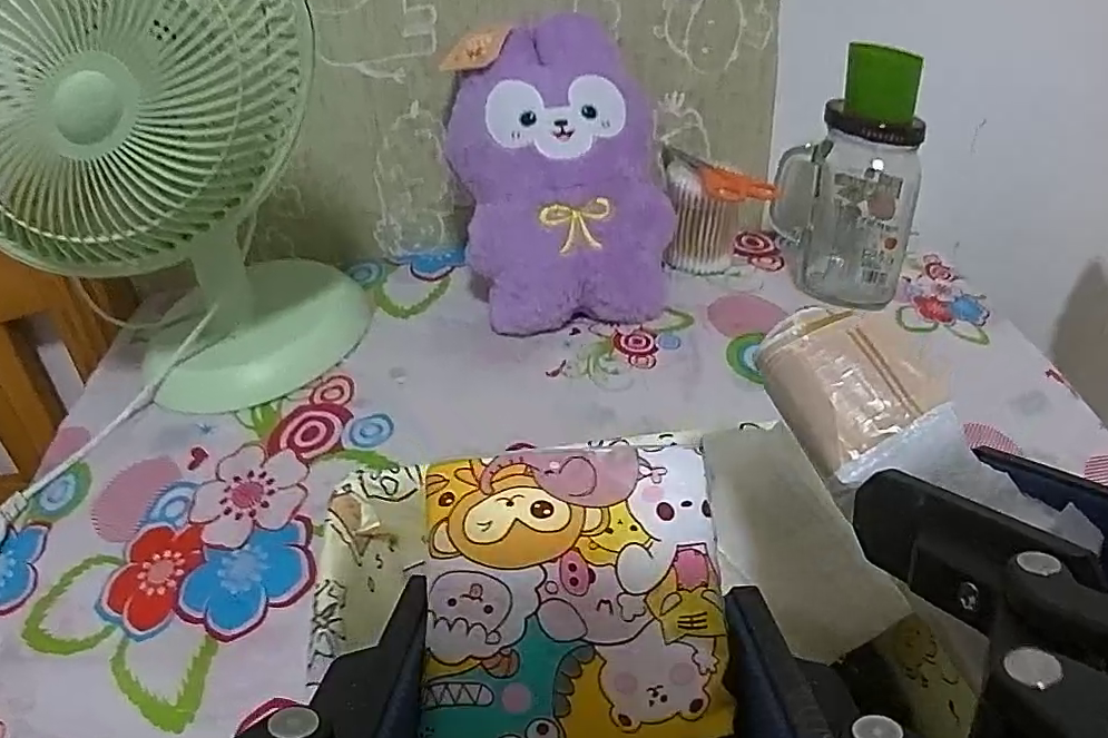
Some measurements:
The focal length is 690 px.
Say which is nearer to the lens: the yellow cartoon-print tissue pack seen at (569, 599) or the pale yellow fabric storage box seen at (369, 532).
Comparing how far the yellow cartoon-print tissue pack seen at (569, 599) and the pale yellow fabric storage box seen at (369, 532) are from the camera, the nearer is the yellow cartoon-print tissue pack.
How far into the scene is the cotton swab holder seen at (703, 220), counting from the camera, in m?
The cotton swab holder seen at (703, 220) is at a depth of 0.480 metres.
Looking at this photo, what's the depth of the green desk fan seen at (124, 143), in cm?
In this image, the depth of the green desk fan seen at (124, 143) is roughly 24.5 centimetres.
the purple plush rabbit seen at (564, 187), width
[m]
The purple plush rabbit seen at (564, 187) is roughly 0.134 metres across.
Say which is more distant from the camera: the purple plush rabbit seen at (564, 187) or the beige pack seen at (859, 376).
In this photo, of the purple plush rabbit seen at (564, 187) and the beige pack seen at (859, 376), the more distant one is the purple plush rabbit.
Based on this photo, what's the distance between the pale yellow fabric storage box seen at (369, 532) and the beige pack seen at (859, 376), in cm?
A straight line from the pale yellow fabric storage box seen at (369, 532) to the beige pack seen at (859, 376) would be 14.6 centimetres long.
